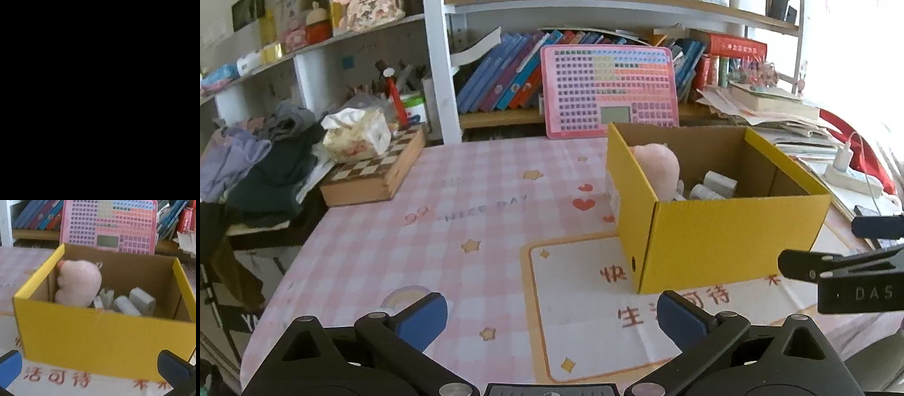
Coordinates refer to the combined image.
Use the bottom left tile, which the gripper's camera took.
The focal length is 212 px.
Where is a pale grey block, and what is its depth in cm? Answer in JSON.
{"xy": [142, 300], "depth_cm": 40.4}
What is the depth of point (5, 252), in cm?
70.0
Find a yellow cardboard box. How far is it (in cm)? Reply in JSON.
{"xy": [109, 339], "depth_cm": 25.9}
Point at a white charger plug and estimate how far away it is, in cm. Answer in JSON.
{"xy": [105, 294], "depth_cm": 43.7}
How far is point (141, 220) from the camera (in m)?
0.659
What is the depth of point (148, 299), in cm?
40.3
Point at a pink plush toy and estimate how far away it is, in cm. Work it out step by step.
Pixel: (78, 282)
Opposite edges: (56, 282), (101, 284)
Apparent span = √((101 - 56)² + (284 - 282)²) = 45 px
True span ≈ 8.3 cm
Distance = focal length × true span / apparent span = 212 × 8.3 / 45 = 39.1 cm
